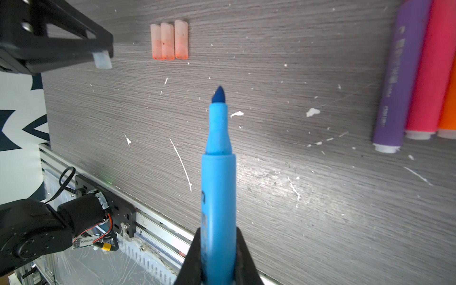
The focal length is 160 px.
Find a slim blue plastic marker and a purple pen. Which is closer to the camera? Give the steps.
Slim blue plastic marker: at (219, 159), depth ≈ 6.3 cm
Purple pen: at (396, 94), depth ≈ 11.4 cm
Comparison: 6.3 < 11.4
Closer to the camera: slim blue plastic marker
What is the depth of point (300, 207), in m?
0.17
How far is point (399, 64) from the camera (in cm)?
11.2
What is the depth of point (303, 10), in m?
0.14
